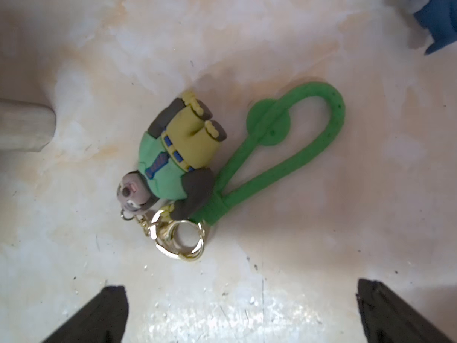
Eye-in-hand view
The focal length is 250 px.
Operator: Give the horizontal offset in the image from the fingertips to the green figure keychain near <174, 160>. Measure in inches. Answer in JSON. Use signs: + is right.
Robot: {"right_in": -1.3}
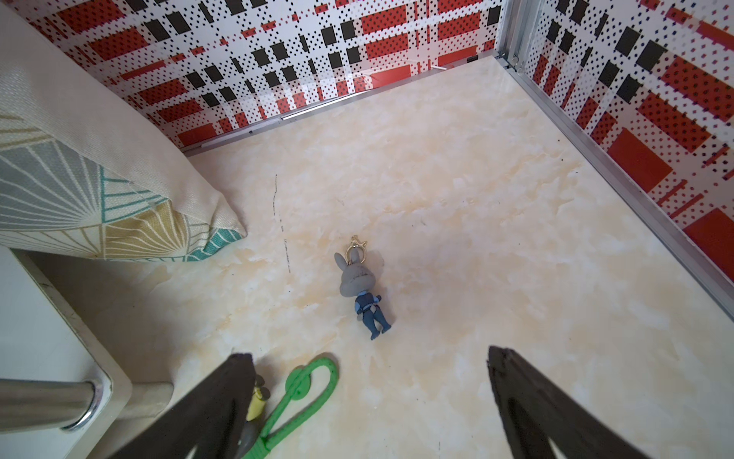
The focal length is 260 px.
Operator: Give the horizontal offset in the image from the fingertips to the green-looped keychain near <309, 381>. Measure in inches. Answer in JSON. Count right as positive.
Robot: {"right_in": -2.1}
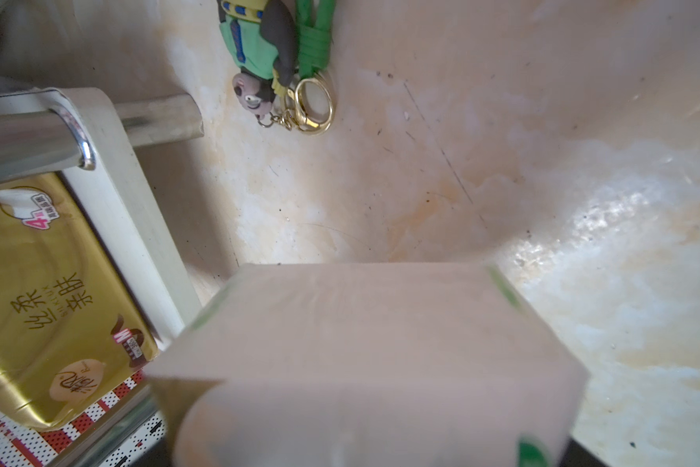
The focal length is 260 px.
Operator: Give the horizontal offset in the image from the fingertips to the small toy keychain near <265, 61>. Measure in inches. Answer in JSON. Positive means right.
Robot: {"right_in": -1.8}
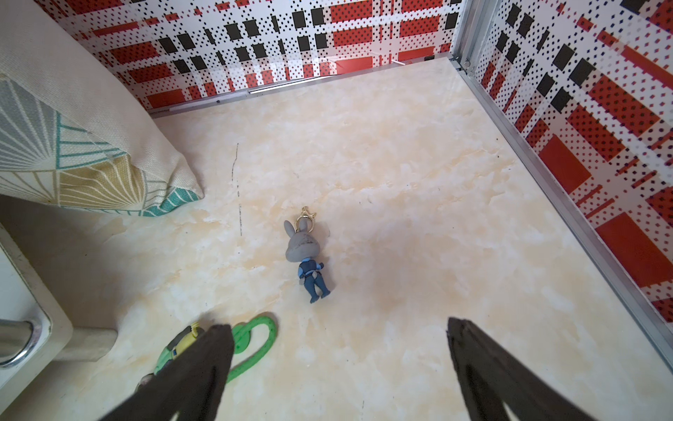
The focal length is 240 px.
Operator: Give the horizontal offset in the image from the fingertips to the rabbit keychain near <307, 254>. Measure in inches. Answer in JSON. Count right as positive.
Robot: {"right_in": -1.3}
